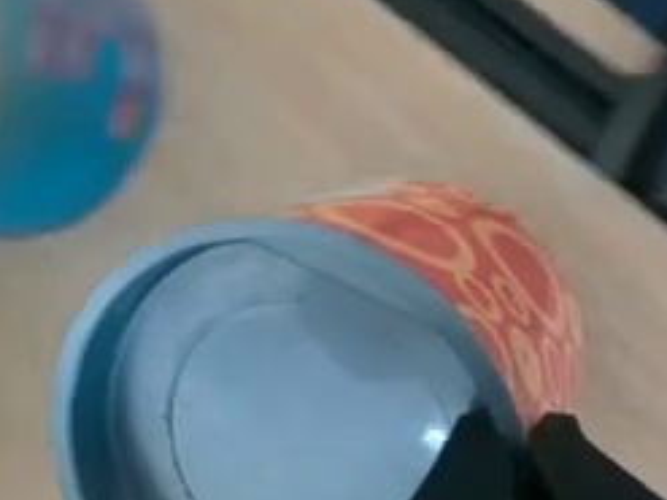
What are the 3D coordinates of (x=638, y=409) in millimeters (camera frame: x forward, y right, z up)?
(174, 63, -33)

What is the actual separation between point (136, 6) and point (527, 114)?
0.273ft

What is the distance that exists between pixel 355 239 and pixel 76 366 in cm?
4.2

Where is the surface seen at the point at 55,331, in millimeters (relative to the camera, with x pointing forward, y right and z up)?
(195, -59, -18)

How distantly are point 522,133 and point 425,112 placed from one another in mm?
21

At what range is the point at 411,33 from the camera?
7.32 inches

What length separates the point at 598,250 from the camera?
0.177 m

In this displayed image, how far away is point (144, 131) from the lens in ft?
0.620

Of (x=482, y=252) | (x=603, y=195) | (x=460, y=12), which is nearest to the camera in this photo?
(x=482, y=252)

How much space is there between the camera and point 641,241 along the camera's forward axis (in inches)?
6.91

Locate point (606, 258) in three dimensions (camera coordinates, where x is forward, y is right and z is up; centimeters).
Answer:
(17.7, 5.7, -0.2)

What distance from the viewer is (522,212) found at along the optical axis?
18.0 centimetres

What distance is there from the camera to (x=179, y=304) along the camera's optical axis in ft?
0.397

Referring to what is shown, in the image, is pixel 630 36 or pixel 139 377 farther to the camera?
pixel 630 36

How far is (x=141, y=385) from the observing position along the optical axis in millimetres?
124

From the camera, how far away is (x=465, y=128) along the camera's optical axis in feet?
0.601

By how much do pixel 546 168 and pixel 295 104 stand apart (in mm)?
54

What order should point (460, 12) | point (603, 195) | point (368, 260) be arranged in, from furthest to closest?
point (460, 12) > point (603, 195) > point (368, 260)

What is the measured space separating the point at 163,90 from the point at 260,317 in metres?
0.090

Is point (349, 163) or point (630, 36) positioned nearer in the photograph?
point (349, 163)

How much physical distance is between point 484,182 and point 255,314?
0.258 feet

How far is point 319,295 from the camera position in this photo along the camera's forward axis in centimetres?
11.6

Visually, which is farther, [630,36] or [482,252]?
[630,36]
